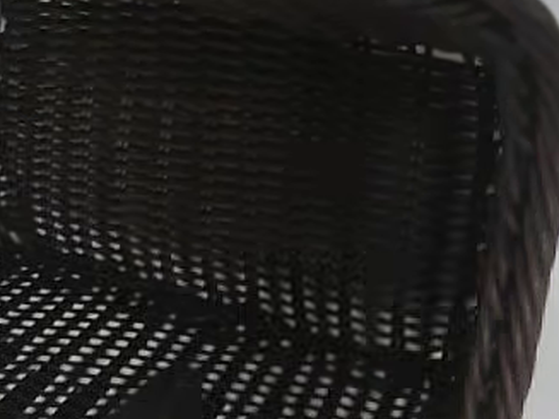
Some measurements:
Input: Is point (31,123) further back in the scene than point (216,9)?
Output: Yep
Input: Taking depth into account, what's the distance between point (31,123) and point (534,296)?
Output: My estimate is 24.5 cm.
Input: Quick one: point (366,218) nearer the lens than point (11,267)?
Output: Yep
Input: Quick one: depth of point (300,315)?
Output: It's about 33.8 cm away.
Input: What distance separates point (534,296) from the camera?
Output: 20.4 cm, roughly.
Input: 20 cm: is point (195,127) farther than that from the camera?
Output: Yep
